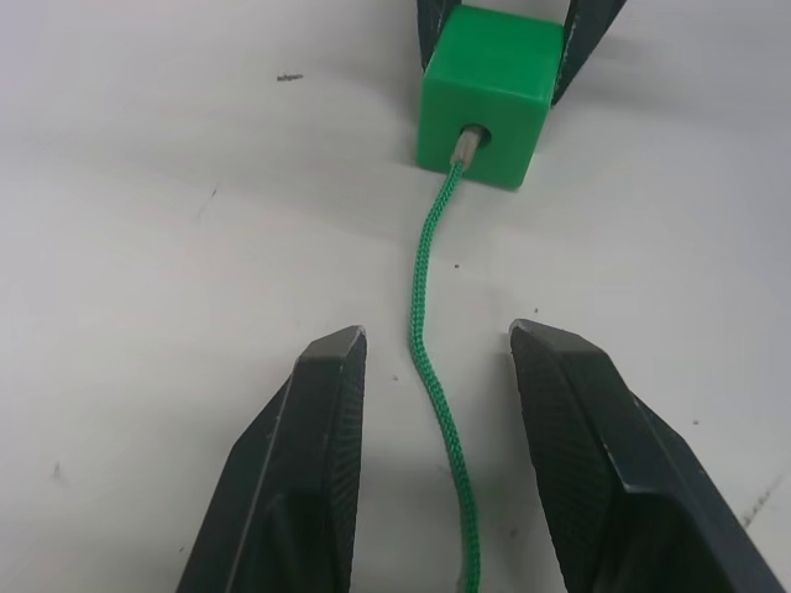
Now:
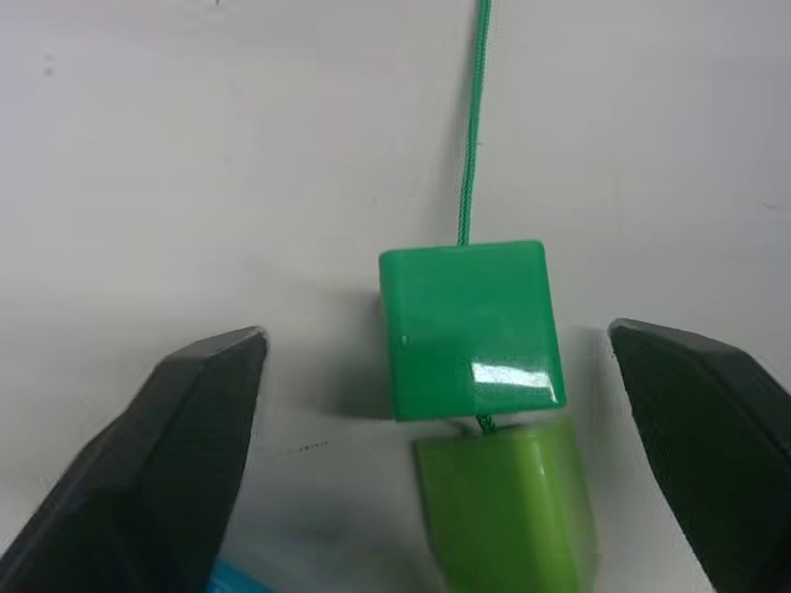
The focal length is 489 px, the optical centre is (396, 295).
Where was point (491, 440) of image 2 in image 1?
moved
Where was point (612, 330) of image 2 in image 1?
on the gripper
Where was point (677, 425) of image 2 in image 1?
on the gripper
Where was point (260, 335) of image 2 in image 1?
on the gripper
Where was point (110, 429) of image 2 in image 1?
on the gripper
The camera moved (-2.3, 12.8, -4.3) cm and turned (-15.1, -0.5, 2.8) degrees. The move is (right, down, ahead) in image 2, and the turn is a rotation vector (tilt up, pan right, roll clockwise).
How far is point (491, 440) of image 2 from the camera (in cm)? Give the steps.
In image 1: it moved, so can't triangulate
Estimated depth ≈ 8.4 cm
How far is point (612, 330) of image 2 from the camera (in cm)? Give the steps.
In image 1: it moves with the camera, so can't triangulate
Estimated depth ≈ 9.2 cm
